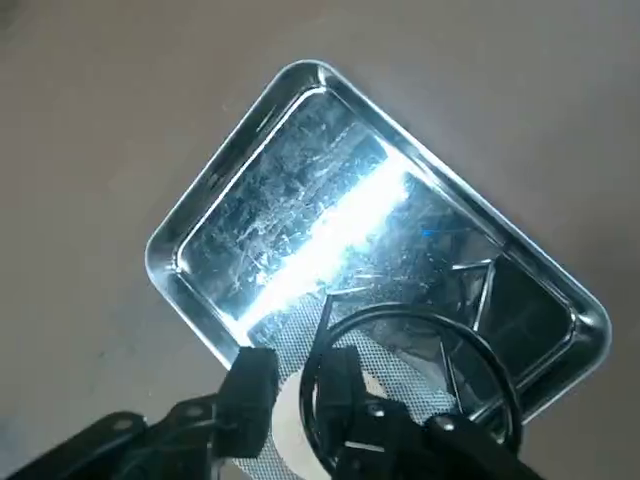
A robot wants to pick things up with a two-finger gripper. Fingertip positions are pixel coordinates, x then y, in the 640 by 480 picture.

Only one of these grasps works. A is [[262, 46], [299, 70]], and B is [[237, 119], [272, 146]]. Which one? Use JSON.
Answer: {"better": "B", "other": "finger_hits_object"}

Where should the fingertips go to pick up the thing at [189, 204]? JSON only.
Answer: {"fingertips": [[377, 149], [420, 124]]}

